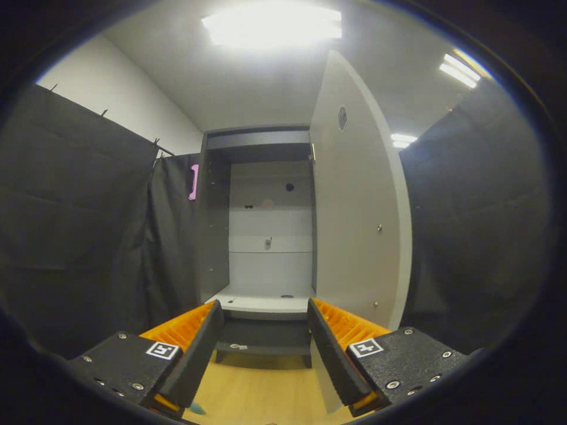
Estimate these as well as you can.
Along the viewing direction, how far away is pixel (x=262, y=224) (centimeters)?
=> Approximately 32.5 centimeters.
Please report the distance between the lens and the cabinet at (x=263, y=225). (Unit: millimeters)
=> Depth: 324 millimeters.
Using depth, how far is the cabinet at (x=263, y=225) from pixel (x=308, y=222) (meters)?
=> Somewhere around 0.077 meters.
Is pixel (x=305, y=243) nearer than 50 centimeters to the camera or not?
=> Yes
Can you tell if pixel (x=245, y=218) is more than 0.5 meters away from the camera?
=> No
